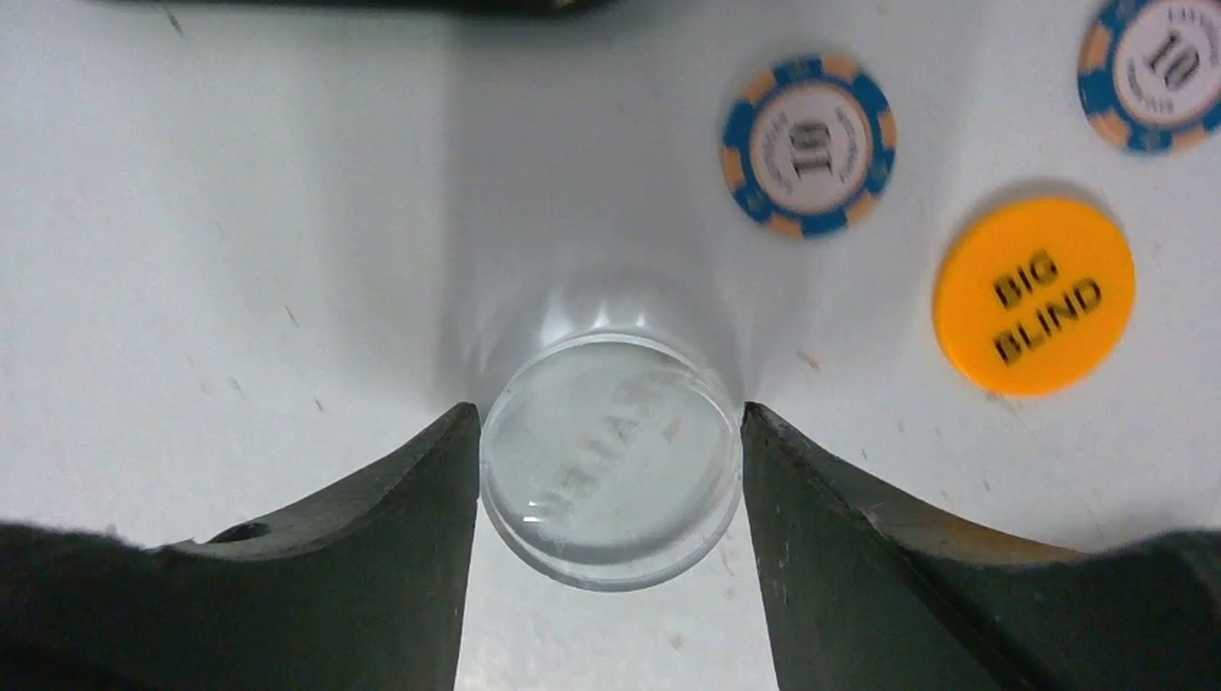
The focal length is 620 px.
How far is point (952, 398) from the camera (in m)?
0.156
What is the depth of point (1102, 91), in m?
0.141
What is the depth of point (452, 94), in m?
0.136
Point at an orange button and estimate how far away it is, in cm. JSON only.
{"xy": [1035, 284], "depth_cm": 14.9}
